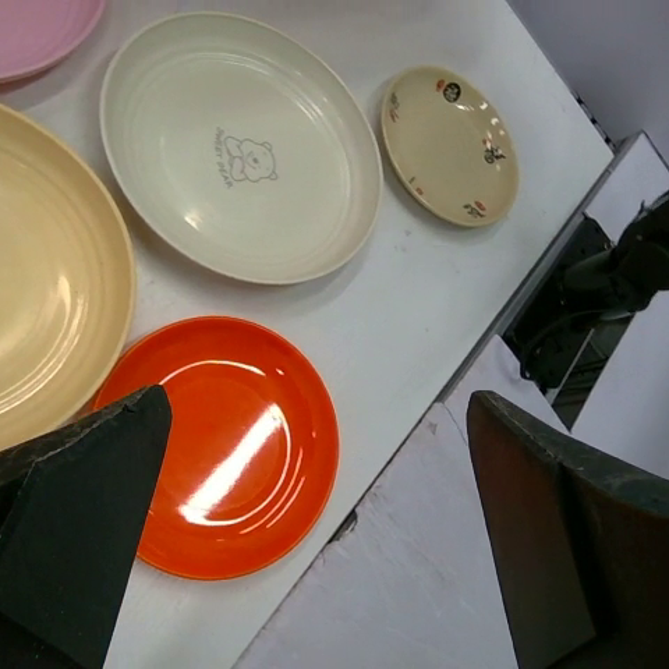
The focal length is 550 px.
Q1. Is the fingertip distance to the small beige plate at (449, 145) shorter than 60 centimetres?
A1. Yes

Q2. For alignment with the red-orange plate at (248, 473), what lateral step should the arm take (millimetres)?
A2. From here, 48 millimetres left.

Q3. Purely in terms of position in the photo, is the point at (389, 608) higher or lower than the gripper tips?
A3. In the photo, the point at (389, 608) appears lower than the gripper tips.

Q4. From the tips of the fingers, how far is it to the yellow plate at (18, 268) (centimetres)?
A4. About 23.1 centimetres from the yellow plate at (18, 268).

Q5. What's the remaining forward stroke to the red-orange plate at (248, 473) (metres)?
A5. Around 0.067 metres forward.

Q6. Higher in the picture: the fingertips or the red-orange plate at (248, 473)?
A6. In the picture, the fingertips appear higher than the red-orange plate at (248, 473).

